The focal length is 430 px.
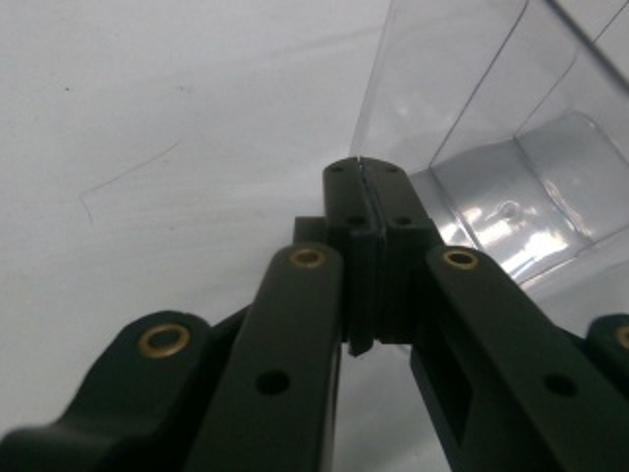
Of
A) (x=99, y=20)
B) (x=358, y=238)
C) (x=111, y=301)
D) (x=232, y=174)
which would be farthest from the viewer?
(x=99, y=20)

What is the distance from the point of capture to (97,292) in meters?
0.13

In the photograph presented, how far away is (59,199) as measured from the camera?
0.14 m

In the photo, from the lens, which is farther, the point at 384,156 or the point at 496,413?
the point at 384,156

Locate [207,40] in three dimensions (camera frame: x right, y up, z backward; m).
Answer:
(-0.043, 0.079, -0.173)

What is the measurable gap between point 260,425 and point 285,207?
0.10 metres

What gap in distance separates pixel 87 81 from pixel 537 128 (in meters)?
0.18

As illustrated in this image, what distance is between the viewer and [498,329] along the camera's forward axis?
2.47 inches

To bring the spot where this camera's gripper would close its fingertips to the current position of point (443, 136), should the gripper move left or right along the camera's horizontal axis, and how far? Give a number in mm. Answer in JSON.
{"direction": "right", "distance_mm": 43}

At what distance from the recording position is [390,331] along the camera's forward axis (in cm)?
8.9

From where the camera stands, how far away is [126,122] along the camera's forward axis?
15.3 cm

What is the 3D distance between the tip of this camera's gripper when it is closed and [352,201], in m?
0.01

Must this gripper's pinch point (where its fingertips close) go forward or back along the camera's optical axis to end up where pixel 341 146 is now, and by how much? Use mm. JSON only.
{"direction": "forward", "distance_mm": 52}

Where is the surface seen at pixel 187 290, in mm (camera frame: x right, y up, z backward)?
(-38, -16, -131)

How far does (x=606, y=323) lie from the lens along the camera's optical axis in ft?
0.21

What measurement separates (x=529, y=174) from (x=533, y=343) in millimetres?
128

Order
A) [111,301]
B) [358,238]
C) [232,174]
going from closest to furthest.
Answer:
[358,238] → [111,301] → [232,174]

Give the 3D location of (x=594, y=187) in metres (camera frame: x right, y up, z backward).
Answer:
(0.116, 0.020, -0.172)

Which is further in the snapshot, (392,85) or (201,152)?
(392,85)

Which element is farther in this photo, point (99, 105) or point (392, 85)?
point (392, 85)

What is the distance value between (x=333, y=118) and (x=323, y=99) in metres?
0.01

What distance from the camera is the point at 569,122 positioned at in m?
0.18

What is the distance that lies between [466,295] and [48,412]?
4.37 inches

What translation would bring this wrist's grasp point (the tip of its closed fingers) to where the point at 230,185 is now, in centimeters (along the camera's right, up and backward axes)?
(-3.7, 1.3, -3.9)

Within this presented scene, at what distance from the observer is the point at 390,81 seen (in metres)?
0.18

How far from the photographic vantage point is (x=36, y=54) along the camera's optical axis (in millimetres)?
161
